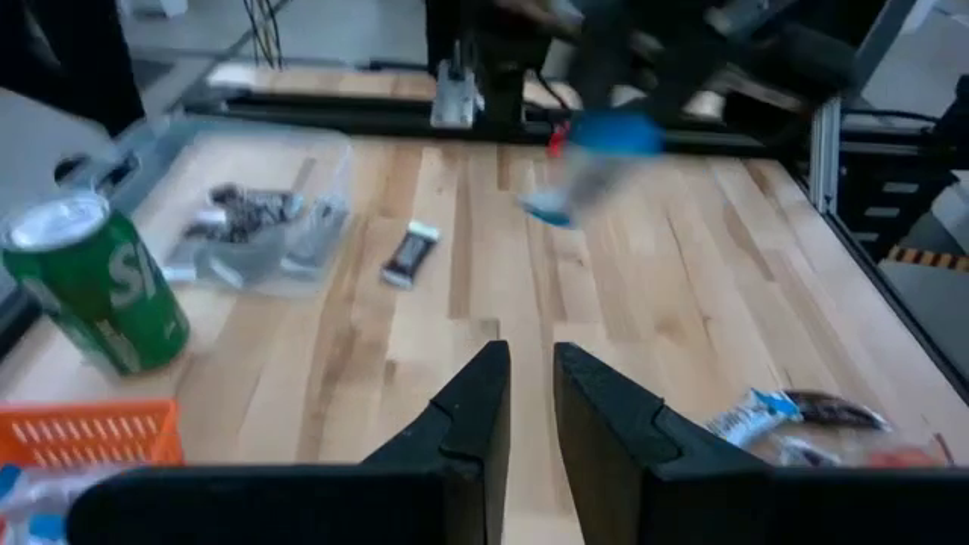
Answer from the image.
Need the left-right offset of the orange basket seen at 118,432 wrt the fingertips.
Measured left/right from the fingertips, the orange basket seen at 118,432 sits 8.8 in left.
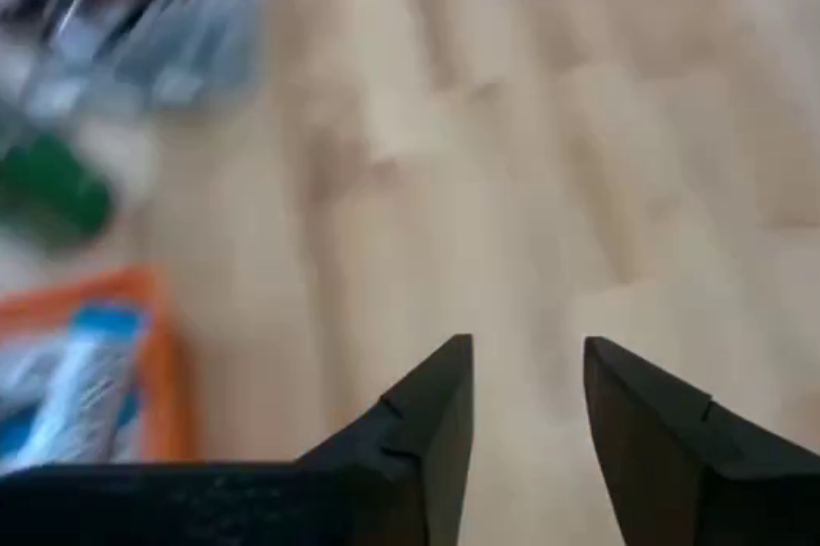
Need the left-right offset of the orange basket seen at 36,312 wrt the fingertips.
Measured left/right from the fingertips, the orange basket seen at 36,312 sits 8.1 in left.
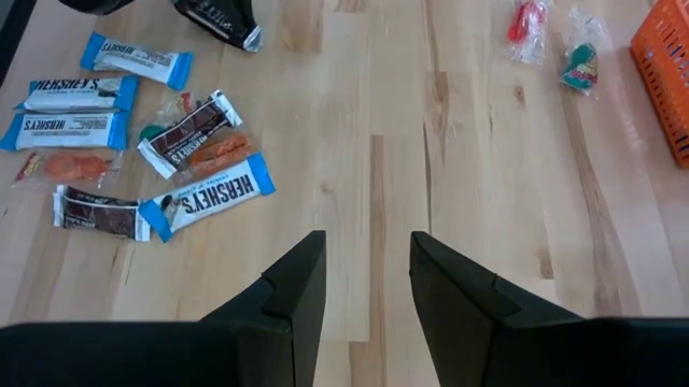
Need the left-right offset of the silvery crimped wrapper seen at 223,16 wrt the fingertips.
Measured left/right from the fingertips, the silvery crimped wrapper seen at 223,16 sits 4.5 in left.
